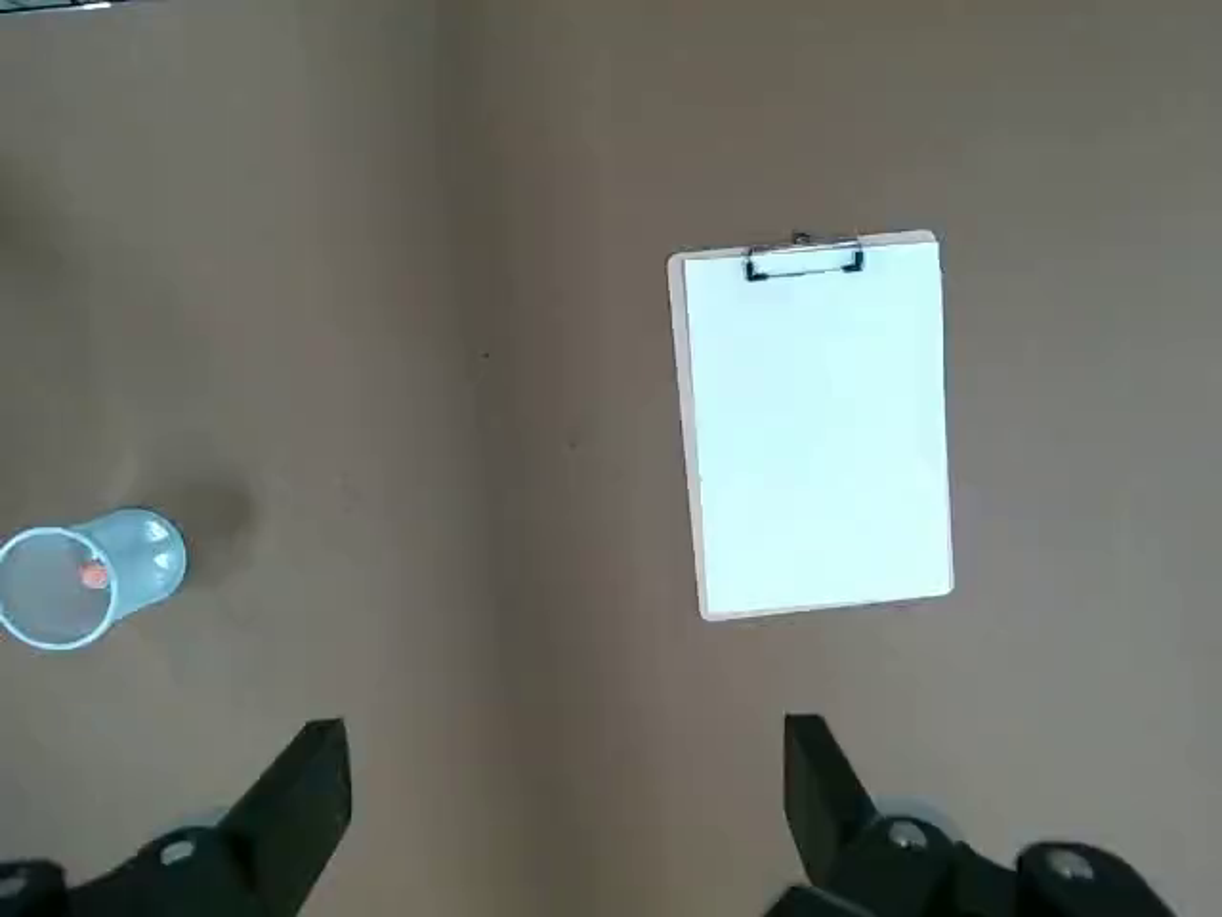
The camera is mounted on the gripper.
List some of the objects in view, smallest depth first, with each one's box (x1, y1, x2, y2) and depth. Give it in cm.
- clear plastic cup: [0, 508, 187, 650]; 55.8 cm
- orange object: [80, 562, 109, 590]; 56.3 cm
- white clipboard: [668, 231, 953, 621]; 60.7 cm

